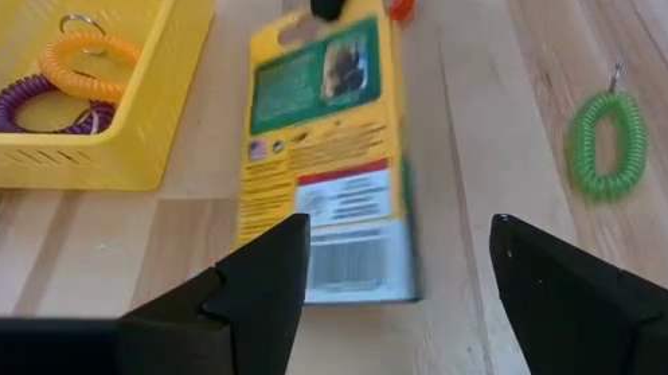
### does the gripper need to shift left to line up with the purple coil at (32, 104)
yes

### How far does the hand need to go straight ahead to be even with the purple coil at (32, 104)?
11.1 cm forward.

